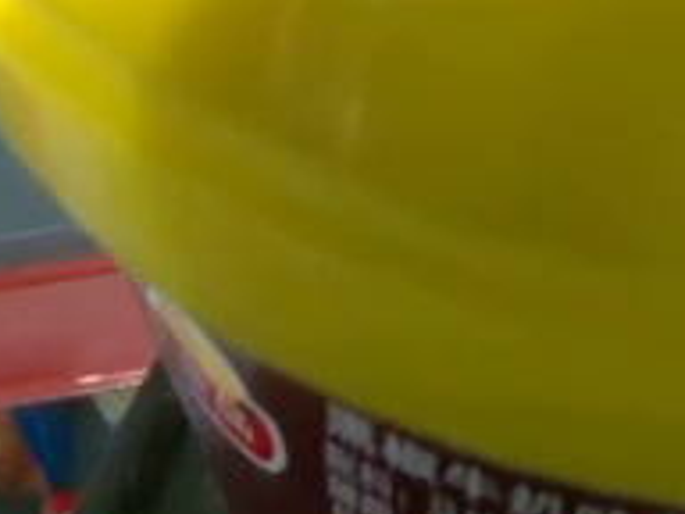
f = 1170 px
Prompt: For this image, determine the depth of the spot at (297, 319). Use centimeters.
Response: 4.1 centimeters.

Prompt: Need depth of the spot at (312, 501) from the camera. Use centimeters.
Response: 5.4 centimeters.

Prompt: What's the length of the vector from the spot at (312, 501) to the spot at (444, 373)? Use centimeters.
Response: 1.7 centimeters.

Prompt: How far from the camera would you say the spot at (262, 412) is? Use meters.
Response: 0.050 meters.

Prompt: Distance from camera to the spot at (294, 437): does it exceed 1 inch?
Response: Yes.

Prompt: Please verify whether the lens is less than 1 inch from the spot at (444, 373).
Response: No.

